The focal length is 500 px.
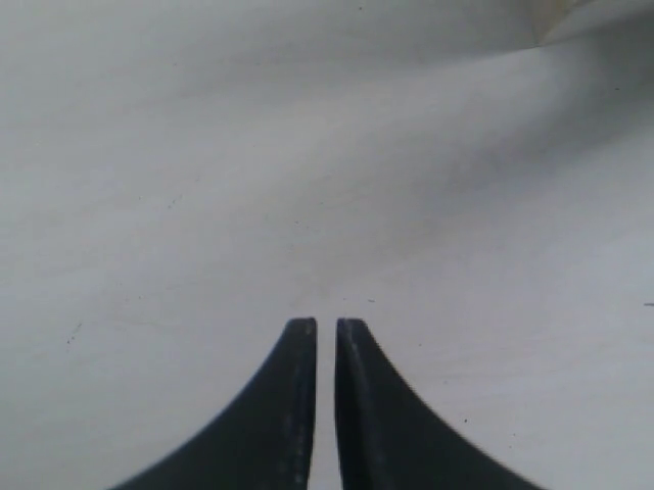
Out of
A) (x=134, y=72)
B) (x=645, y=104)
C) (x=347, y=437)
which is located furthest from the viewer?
(x=134, y=72)

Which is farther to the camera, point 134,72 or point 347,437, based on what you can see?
point 134,72

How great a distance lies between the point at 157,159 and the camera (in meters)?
0.35

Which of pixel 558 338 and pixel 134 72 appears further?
pixel 134 72

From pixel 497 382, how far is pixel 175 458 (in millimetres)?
284

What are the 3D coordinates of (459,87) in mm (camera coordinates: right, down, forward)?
(83, -83, 311)

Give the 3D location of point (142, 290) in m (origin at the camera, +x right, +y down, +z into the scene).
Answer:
(-0.126, 0.047, 0.350)

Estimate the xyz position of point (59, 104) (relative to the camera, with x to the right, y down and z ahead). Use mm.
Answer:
(-188, -83, 359)

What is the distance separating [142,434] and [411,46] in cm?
31.6

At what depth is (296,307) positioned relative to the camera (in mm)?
331

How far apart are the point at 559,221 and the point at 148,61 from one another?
286 millimetres

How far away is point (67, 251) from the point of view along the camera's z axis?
1.180 ft

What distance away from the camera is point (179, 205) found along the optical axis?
34.4 centimetres

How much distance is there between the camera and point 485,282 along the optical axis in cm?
31.0

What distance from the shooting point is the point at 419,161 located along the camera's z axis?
31.6cm

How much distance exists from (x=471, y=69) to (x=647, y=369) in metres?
0.20

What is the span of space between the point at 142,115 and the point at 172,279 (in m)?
0.11

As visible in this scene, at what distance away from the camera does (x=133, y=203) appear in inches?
13.79

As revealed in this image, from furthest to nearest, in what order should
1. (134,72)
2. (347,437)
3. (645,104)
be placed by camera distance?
1. (134,72)
2. (645,104)
3. (347,437)

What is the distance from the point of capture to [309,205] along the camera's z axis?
1.077 ft

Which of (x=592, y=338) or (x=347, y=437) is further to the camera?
(x=592, y=338)

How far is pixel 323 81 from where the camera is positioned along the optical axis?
326 mm

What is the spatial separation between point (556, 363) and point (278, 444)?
0.28 metres
